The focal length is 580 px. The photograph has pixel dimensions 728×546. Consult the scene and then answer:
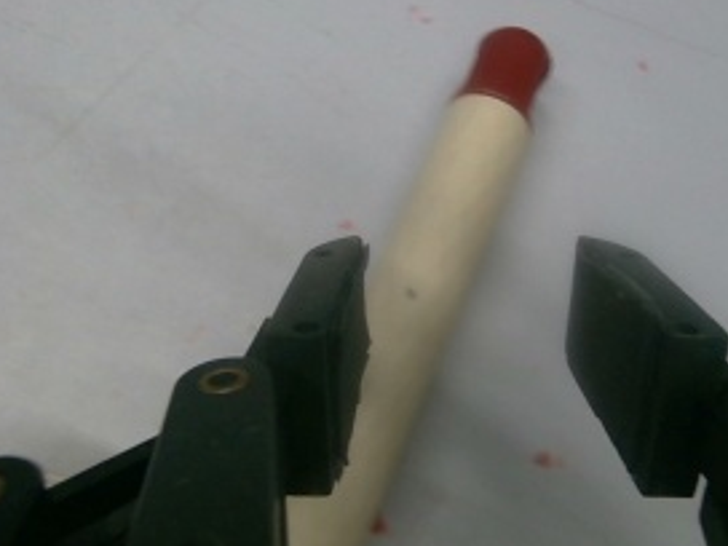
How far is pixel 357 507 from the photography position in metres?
0.12

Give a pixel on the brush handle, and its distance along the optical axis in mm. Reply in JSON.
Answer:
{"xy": [445, 202], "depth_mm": 154}

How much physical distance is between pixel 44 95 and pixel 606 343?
17.3 centimetres

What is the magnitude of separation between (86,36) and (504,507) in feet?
0.60

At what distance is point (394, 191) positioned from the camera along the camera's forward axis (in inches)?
6.44

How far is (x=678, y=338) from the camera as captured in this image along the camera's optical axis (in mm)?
68

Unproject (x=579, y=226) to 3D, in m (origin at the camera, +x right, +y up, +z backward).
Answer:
(0.060, 0.013, -0.158)

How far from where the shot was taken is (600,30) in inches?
7.41

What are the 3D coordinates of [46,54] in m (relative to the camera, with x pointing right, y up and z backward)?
(-0.096, 0.067, -0.187)

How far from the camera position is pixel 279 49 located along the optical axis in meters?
0.19

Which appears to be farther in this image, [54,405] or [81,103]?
[81,103]

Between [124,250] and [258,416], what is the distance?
0.351 ft

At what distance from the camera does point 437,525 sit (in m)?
0.13

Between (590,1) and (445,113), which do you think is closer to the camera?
(445,113)

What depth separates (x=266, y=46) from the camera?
0.19 metres

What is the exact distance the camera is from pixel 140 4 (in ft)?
0.64

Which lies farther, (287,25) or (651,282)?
(287,25)
